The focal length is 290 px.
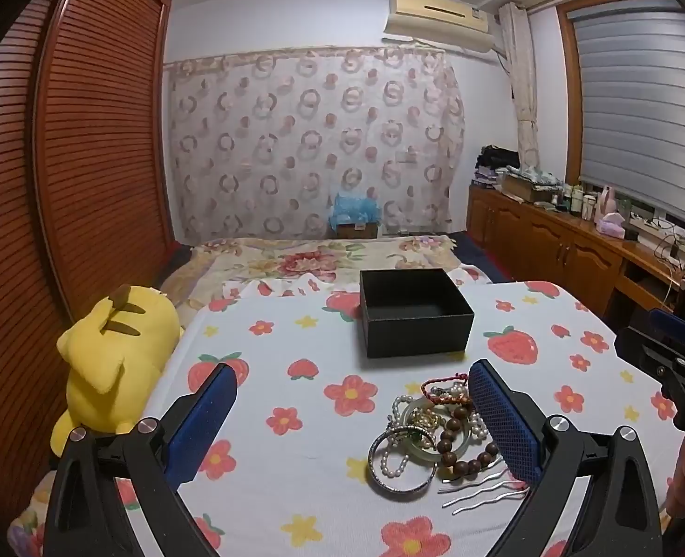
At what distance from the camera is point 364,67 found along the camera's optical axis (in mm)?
1724

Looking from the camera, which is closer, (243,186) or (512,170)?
(512,170)

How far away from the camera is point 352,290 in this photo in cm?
99.9

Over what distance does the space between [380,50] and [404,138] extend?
0.759 metres

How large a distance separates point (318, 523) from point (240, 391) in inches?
6.71

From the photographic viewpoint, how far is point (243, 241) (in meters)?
1.446

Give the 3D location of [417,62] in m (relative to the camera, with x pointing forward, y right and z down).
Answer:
(1.707, 0.564, -1.687)

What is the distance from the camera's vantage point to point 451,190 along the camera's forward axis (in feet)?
7.287

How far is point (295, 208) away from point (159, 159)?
1.228m

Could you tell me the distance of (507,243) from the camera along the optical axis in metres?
1.764

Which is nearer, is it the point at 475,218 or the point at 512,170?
the point at 512,170

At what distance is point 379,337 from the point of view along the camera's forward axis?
0.319 m

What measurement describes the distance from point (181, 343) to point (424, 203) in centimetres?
215.7

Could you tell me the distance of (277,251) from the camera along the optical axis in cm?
143.5

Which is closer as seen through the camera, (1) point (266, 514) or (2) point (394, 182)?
(1) point (266, 514)

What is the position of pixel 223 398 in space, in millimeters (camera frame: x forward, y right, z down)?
(93, -45, 44)

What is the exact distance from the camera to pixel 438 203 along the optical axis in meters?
2.198
